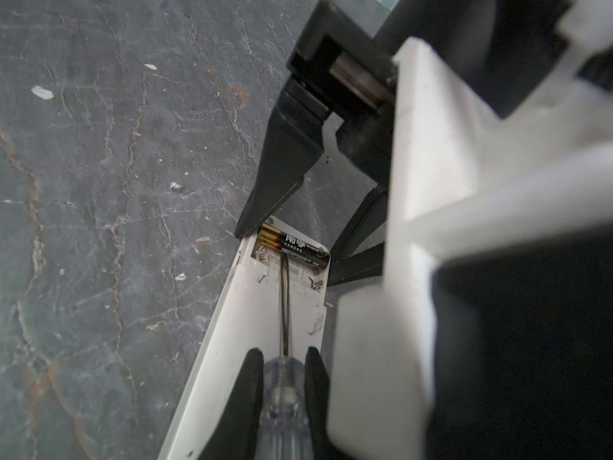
[request] Measured from the camera, is point (x=174, y=292) farther than the screwdriver at (x=282, y=402)?
[reply] Yes.
[request] Which one is less deep in the scene, point (x=328, y=217) or point (x=215, y=276)?
[reply] point (x=215, y=276)
[request] Does point (x=123, y=256) or point (x=468, y=105) sit farther from the camera?
[reply] Point (x=123, y=256) is more distant.
[request] Depth to point (x=451, y=37), please. Round it.
[reply] Somewhere near 8 centimetres.
[request] How far does point (x=84, y=233) lie from the point of view of this shot? Round it.
[reply] Somewhere near 10 centimetres.
